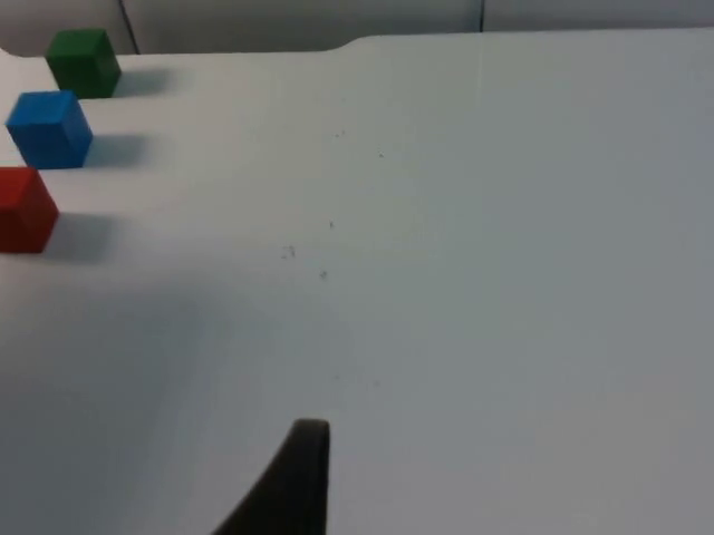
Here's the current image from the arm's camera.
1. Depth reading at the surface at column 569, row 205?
Along the camera's viewing axis, the surface at column 569, row 205 is 22.1 in out.
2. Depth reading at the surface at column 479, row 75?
Along the camera's viewing axis, the surface at column 479, row 75 is 27.4 in out.
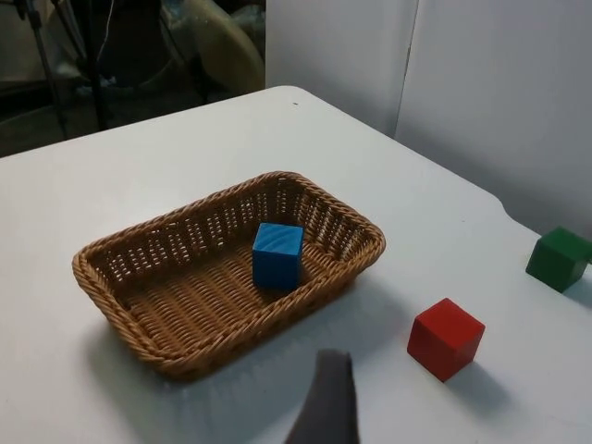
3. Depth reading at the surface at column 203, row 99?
Along the camera's viewing axis, the surface at column 203, row 99 is 102.4 in out.
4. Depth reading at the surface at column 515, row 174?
Along the camera's viewing axis, the surface at column 515, row 174 is 33.5 in out.
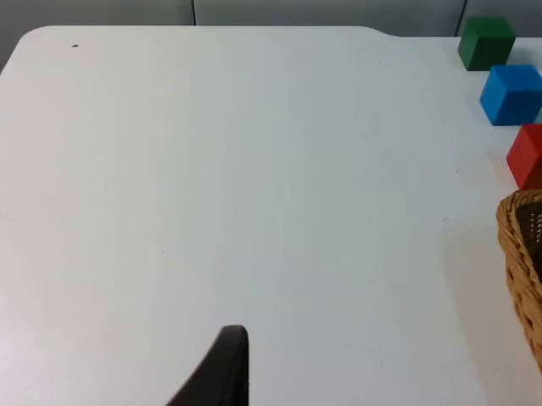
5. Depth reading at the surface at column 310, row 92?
Along the camera's viewing axis, the surface at column 310, row 92 is 26.0 in out.
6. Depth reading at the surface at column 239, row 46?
Along the camera's viewing axis, the surface at column 239, row 46 is 28.8 in out.
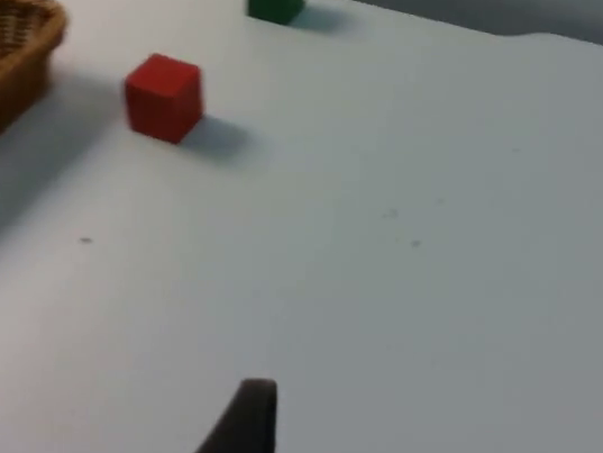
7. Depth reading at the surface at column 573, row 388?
Along the camera's viewing axis, the surface at column 573, row 388 is 17.3 in out.
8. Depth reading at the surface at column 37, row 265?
Along the camera's viewing axis, the surface at column 37, row 265 is 19.8 in out.
